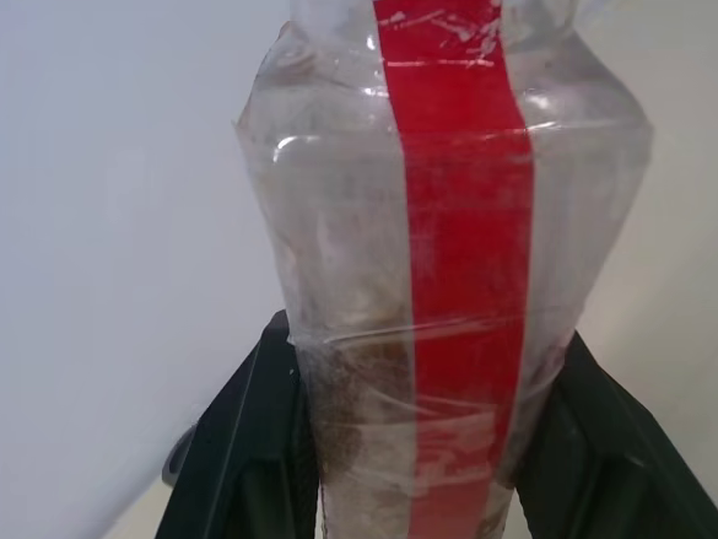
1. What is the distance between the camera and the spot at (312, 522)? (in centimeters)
about 7.0 cm
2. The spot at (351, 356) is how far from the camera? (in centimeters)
about 6.1 cm
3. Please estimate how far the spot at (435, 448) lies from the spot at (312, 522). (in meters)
about 0.022 m
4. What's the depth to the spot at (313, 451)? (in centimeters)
about 6.8 cm
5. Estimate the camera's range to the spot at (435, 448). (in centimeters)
about 6.4 cm
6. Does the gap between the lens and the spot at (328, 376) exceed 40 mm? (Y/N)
Y
